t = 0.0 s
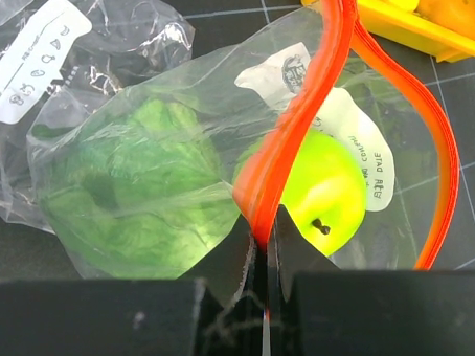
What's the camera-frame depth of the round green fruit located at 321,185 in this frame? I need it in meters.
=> Approx. 0.218 m.
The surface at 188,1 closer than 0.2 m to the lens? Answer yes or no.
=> No.
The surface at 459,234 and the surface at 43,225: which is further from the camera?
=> The surface at 459,234.
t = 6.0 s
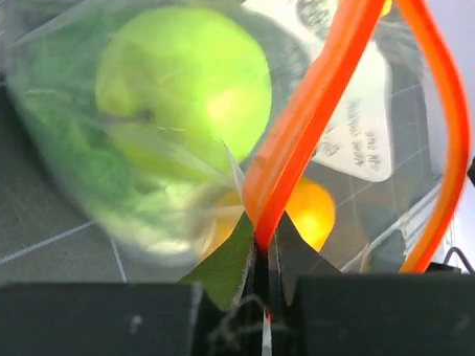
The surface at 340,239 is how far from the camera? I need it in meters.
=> Approx. 0.525 m.
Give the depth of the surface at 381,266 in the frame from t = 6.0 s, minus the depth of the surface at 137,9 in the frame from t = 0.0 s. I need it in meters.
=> 0.257 m.
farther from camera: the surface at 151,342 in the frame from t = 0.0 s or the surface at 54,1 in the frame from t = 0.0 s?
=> The surface at 54,1 in the frame from t = 0.0 s.
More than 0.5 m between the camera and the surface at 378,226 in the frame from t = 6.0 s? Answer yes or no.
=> Yes.
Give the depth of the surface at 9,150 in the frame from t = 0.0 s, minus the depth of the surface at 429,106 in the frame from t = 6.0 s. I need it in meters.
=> -0.372 m.
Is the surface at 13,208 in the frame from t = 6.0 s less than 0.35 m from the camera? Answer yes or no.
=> Yes.
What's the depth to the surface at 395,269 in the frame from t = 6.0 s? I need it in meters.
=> Approx. 0.589 m.
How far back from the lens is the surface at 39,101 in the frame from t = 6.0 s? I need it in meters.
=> Approx. 0.272 m.
